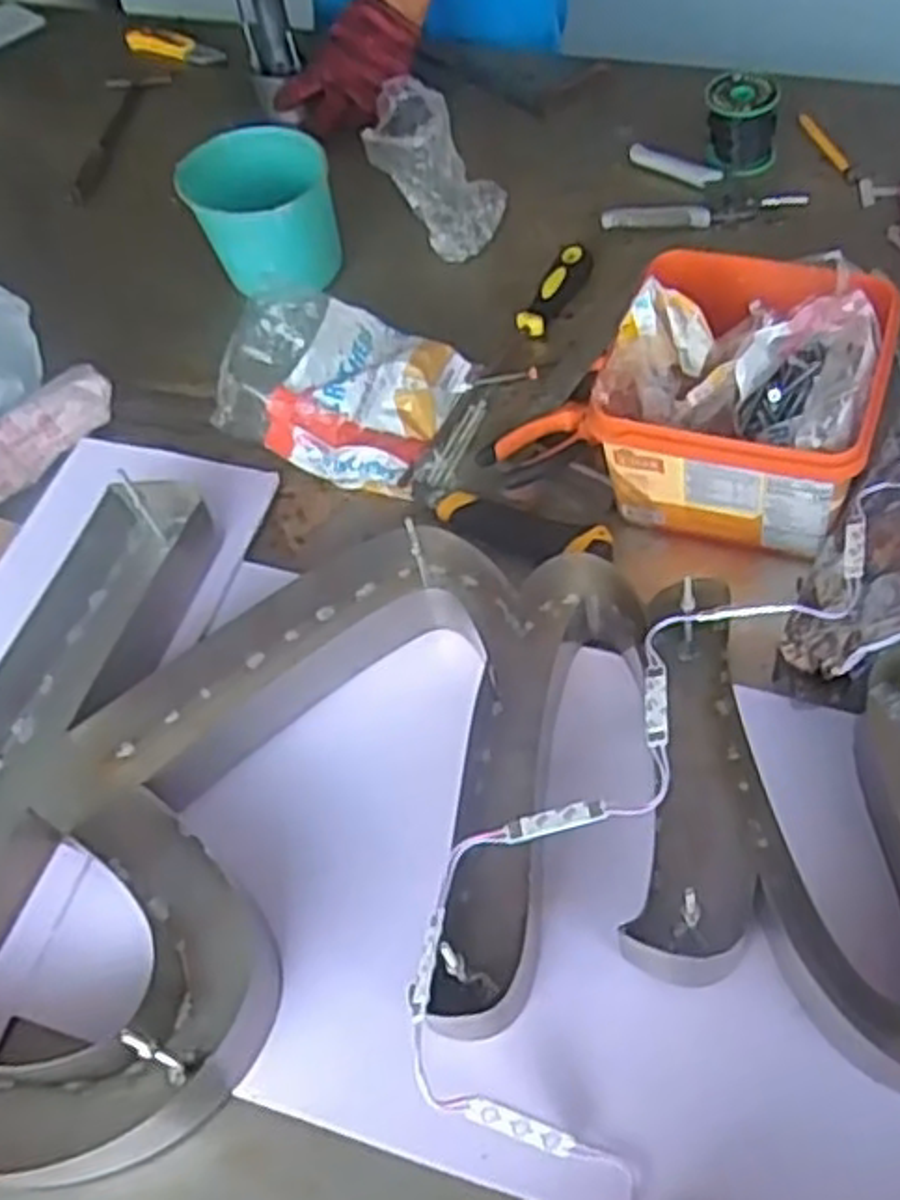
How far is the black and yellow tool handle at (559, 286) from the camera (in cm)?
94.4
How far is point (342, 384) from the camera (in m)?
0.806
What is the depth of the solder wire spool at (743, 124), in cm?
103.1
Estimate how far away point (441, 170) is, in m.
0.924
